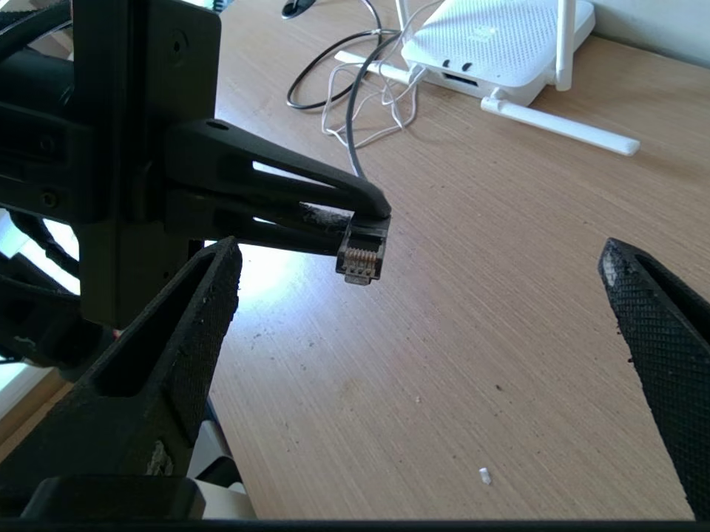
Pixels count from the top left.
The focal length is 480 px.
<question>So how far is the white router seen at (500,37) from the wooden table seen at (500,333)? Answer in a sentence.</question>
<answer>Measured in 3D, the distance from the white router seen at (500,37) to the wooden table seen at (500,333) is 32.4 centimetres.</answer>
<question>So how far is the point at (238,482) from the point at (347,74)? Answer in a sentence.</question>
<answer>Measured in 3D, the distance from the point at (238,482) to the point at (347,74) is 51.3 centimetres.</answer>
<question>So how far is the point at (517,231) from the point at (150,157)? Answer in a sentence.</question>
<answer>Measured in 3D, the distance from the point at (517,231) to the point at (150,157) is 33.0 centimetres.</answer>
